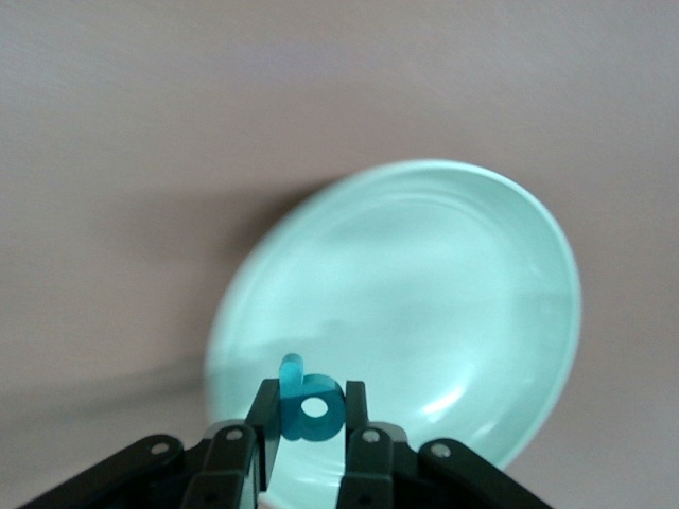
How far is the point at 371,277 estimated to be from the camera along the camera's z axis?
0.206m

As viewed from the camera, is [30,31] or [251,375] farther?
[251,375]

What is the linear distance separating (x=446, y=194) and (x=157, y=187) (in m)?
0.131

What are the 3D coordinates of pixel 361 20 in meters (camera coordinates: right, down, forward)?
(0.008, -0.104, 0.180)

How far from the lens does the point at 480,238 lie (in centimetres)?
21.7

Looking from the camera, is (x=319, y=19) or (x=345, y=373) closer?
(x=319, y=19)

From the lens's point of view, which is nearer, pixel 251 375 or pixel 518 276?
pixel 251 375

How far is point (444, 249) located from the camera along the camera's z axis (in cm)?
21.3

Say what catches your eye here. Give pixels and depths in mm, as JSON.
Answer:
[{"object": "green plate", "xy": [446, 276], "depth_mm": 219}]

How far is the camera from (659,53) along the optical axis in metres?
0.234

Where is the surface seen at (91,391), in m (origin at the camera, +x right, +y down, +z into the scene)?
(-0.114, 0.062, 0.186)

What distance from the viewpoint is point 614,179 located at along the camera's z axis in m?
0.248

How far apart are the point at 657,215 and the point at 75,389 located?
1.141 feet

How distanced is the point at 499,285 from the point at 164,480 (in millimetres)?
189

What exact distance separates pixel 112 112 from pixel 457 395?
22.8 centimetres

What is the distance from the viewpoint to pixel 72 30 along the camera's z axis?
150 millimetres

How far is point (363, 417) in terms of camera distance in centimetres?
13.1

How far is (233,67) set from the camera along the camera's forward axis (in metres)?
0.170
